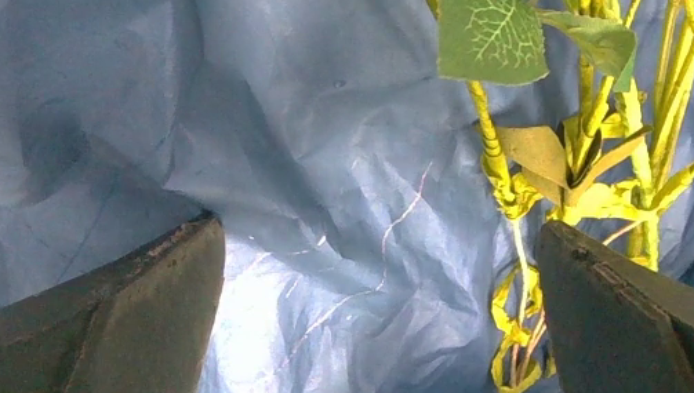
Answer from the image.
How far away from the viewer does the point at (399, 75) sit? -> ~14.8 cm
How far away from the viewer does the point at (504, 381) sit? -> ~24.8 cm
How far away from the viewer does the point at (425, 333) sit? -> ~20.8 cm
How far away from the viewer does the point at (417, 150) sit? -> ~16.4 cm
How far away from the viewer does the point at (47, 61) sit? -> ~10.6 cm
How far away from the viewer does the point at (144, 345) sit? -> ~10.7 cm
distance the point at (425, 333) and the point at (399, 75) -> ~9.9 cm
So how far away from us is the point at (25, 295) in this picture? -> ~12.3 cm
